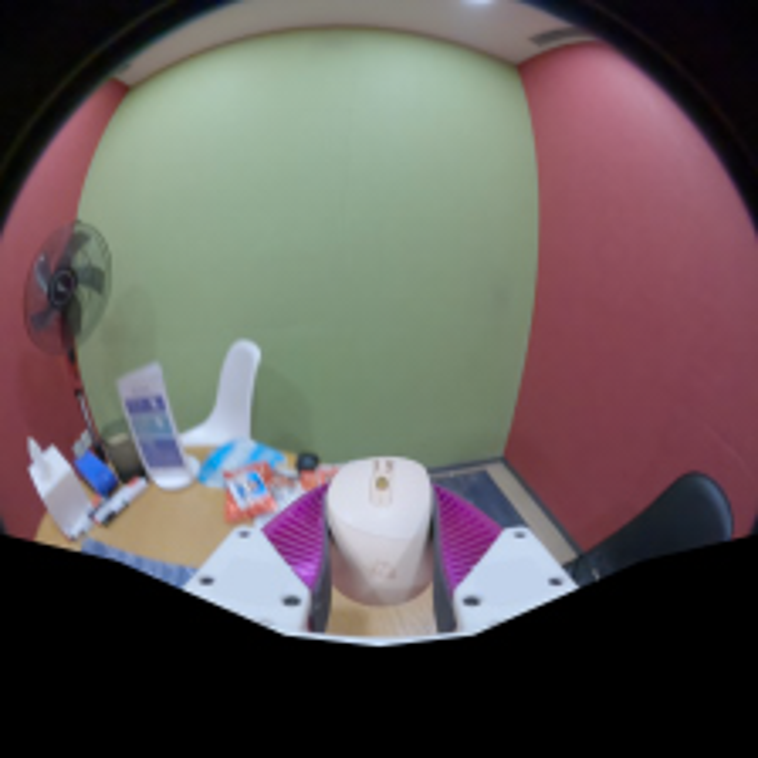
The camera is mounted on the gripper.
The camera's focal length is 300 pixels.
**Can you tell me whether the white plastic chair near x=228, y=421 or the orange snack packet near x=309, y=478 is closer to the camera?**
the orange snack packet

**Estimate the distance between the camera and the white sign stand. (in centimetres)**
approximately 35.4 centimetres

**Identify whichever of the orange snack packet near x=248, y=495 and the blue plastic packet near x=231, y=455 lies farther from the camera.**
the blue plastic packet

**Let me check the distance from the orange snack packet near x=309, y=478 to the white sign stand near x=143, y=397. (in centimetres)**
approximately 30.9 centimetres

